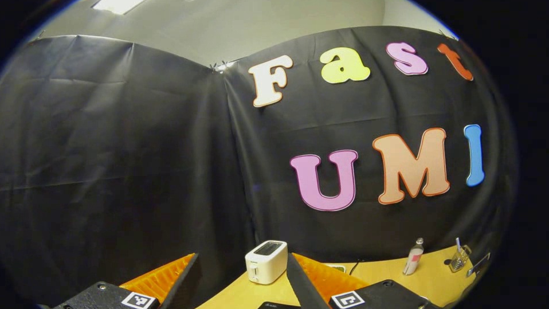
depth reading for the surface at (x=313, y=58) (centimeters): 77.6
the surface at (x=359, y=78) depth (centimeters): 67.7
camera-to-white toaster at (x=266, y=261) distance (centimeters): 59.2
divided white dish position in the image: Not found
